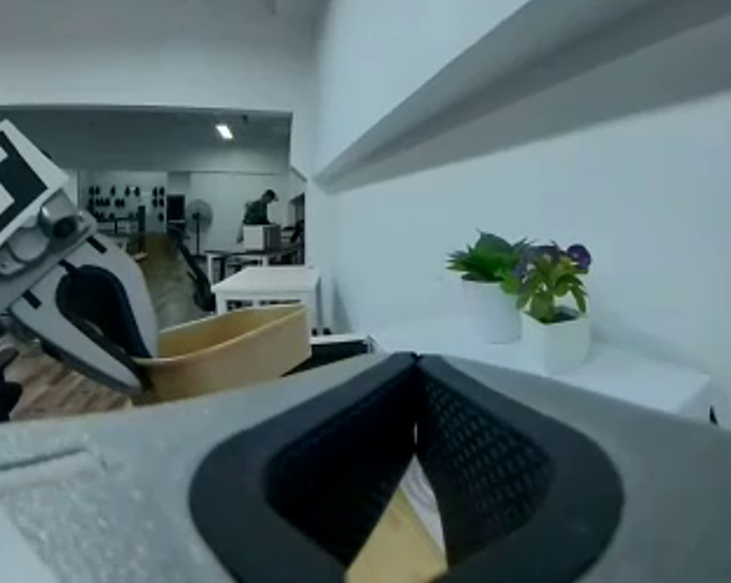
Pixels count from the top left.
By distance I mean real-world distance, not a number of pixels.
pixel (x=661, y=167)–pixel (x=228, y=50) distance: 3.361m
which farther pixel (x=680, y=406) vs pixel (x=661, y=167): pixel (x=661, y=167)
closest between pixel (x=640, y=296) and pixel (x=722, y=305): pixel (x=722, y=305)
